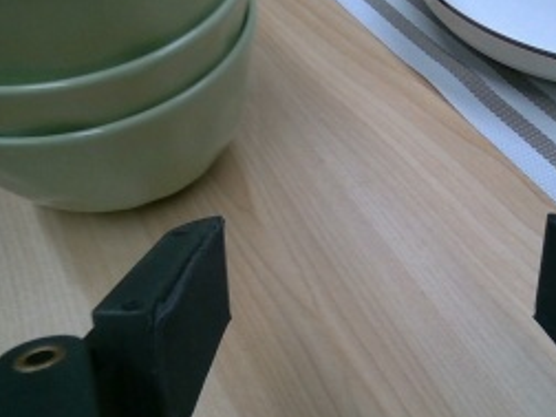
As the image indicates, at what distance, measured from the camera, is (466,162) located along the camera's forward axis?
203mm

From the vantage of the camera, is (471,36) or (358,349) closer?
(358,349)

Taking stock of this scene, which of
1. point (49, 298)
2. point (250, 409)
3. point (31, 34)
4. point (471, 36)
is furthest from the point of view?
point (471, 36)

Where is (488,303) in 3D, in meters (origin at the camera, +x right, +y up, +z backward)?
(0.076, -0.034, -0.165)

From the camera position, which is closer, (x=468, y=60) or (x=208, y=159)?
(x=208, y=159)

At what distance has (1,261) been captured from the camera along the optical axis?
0.191m

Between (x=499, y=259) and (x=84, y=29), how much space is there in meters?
0.153

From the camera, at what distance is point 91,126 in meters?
0.138

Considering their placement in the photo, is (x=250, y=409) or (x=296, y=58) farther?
(x=296, y=58)

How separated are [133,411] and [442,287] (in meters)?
0.128

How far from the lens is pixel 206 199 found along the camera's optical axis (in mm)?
201

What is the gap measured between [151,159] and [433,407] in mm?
119

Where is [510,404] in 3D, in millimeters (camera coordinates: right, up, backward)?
(74, -63, -144)

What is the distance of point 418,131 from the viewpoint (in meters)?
0.216

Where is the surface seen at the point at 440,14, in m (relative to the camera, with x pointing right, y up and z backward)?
(0.081, 0.097, -0.231)

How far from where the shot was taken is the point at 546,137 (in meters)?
0.208

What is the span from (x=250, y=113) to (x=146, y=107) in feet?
0.306

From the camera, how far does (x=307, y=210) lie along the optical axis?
7.65 inches

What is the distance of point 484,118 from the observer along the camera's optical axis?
0.218 meters

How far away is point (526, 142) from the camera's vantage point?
0.208m

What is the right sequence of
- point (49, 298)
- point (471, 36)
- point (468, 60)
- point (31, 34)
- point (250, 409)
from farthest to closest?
point (468, 60) > point (471, 36) > point (49, 298) > point (250, 409) > point (31, 34)

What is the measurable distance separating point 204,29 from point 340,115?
10.2 cm

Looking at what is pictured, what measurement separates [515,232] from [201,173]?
0.126 metres
